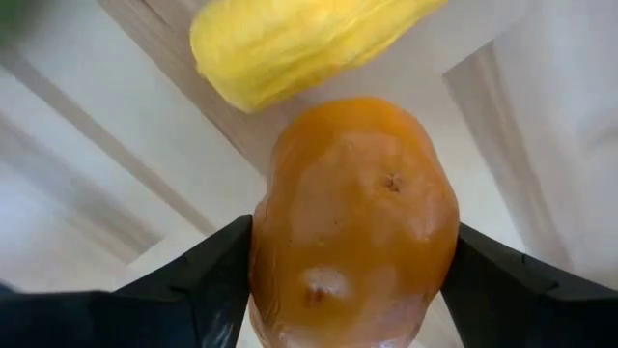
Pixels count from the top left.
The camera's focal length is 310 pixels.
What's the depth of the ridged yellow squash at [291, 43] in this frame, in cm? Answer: approx. 9.0 centimetres
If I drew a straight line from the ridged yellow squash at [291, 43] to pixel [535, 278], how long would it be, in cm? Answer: approx. 8.3 centimetres
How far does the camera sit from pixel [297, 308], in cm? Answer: approx. 8.0 centimetres
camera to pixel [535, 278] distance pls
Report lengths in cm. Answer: approx. 6.3 centimetres
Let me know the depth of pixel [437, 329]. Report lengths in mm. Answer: approx. 223 millimetres
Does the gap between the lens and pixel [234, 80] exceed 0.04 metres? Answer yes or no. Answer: yes
